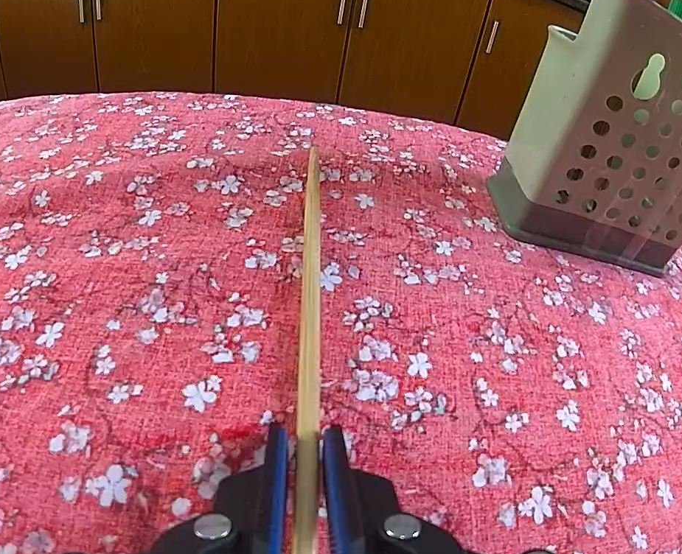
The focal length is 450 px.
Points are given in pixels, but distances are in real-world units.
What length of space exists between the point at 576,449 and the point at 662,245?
16.8 cm

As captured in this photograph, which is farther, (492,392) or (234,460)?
(492,392)

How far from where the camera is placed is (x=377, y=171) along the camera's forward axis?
241 millimetres

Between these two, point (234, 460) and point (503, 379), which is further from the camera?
point (503, 379)

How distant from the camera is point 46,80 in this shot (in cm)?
117.3

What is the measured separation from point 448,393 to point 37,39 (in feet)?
5.162

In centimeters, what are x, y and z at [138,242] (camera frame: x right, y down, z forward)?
(-8.2, -1.6, 17.2)

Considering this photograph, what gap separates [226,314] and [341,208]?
0.273 feet

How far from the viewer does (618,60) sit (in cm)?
15.3

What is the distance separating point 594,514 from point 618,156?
0.164 m

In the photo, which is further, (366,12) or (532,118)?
(366,12)

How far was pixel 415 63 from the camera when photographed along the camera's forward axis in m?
1.254

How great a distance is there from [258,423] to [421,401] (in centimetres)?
5.4

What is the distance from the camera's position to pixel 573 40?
0.175 meters

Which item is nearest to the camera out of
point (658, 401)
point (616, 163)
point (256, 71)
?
point (658, 401)

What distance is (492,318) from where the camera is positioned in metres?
0.178

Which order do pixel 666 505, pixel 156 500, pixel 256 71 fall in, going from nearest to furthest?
pixel 156 500, pixel 666 505, pixel 256 71

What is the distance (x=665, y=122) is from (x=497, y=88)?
1.293 metres

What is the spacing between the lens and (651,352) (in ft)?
0.608

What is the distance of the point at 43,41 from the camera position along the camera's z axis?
1.071 metres

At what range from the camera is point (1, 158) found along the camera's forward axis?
0.671ft

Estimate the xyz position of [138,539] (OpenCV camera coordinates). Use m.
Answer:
(-0.052, 0.067, 0.094)

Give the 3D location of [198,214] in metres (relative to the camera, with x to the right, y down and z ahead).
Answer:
(-0.062, -0.028, 0.191)
